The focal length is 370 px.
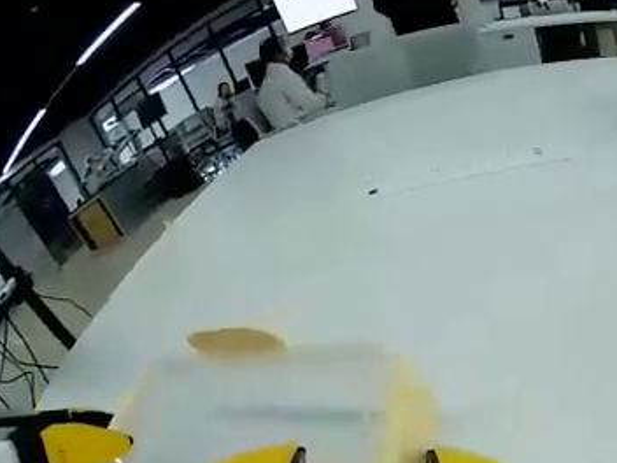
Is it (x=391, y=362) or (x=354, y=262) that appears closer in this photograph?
(x=391, y=362)

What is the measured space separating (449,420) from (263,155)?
79.7 cm

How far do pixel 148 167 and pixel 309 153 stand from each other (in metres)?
4.466

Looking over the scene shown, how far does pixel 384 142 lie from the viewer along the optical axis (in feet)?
1.923

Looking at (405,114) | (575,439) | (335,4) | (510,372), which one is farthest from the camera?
(335,4)

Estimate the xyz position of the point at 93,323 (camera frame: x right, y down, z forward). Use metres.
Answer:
(-0.377, 0.146, 0.548)

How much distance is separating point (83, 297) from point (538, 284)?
3.757 meters

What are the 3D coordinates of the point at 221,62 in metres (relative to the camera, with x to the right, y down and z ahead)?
(-1.285, -2.406, 4.774)

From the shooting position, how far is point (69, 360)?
0.482m

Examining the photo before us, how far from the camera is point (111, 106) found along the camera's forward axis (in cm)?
511.2

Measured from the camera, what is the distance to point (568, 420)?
137 millimetres

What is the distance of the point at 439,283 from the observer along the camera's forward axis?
27.0 centimetres

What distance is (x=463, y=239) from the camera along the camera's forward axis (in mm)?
300

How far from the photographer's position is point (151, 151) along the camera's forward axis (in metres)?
4.635

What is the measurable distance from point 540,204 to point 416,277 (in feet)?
0.458

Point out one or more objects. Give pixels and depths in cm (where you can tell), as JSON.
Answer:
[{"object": "container", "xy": [262, 418], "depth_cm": 21.1}, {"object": "yellow latch", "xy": [235, 341]}]

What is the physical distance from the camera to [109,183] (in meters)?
4.046

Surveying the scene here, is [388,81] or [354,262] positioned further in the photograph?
[388,81]
